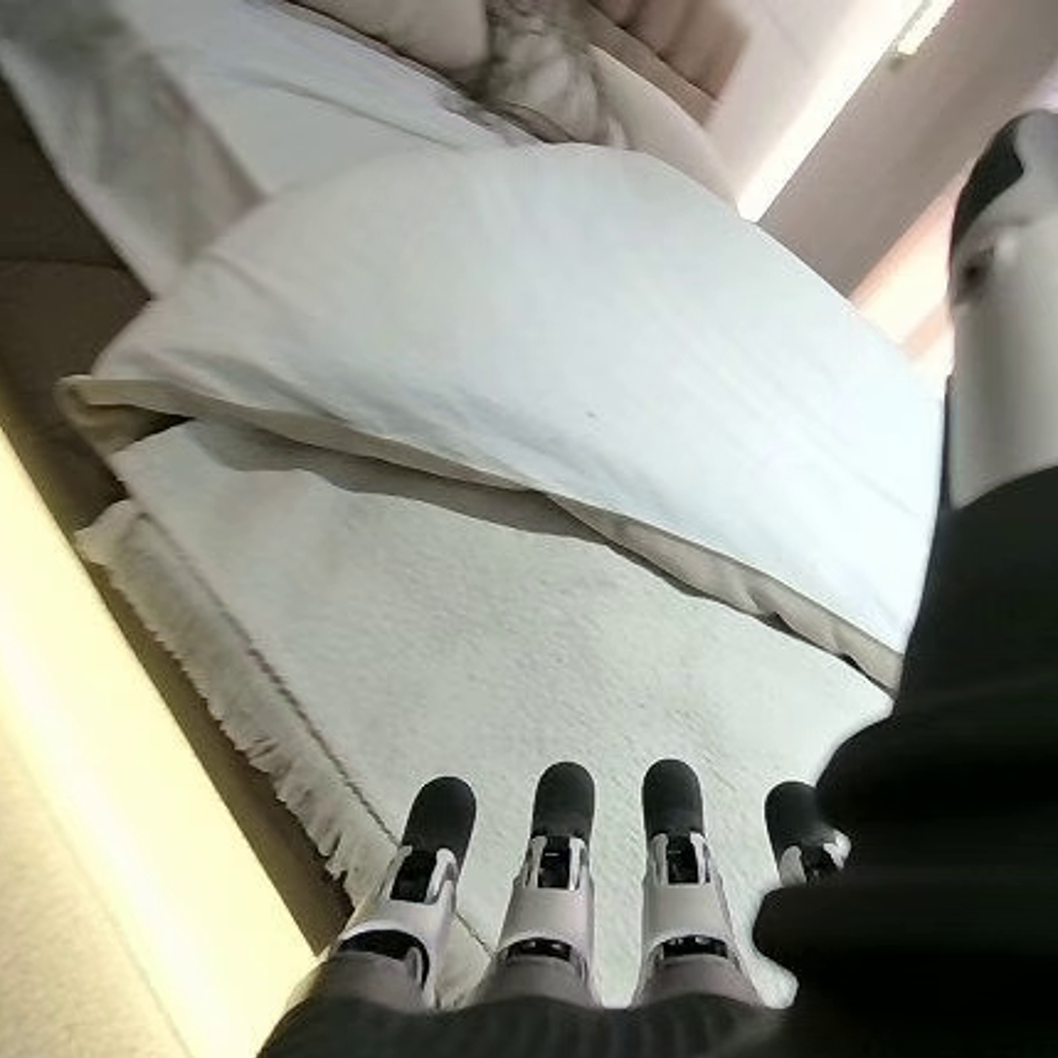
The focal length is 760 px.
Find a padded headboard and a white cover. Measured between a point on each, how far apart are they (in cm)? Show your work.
Padded headboard: at (681, 48), depth: about 188.2 cm
White cover: at (472, 639), depth: about 50.2 cm
Offset in the image plane: about 140.5 cm
Depth offset = 188.2 - 50.2 = 138.0 cm
Straight-line distance = sqrt(offset in the image plane^2 + depth offset^2) = sqrt(140.5^2 + 138.0^2) = 196.9 cm
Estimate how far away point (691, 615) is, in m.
0.53
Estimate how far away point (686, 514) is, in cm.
53.0
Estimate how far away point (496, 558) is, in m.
0.52
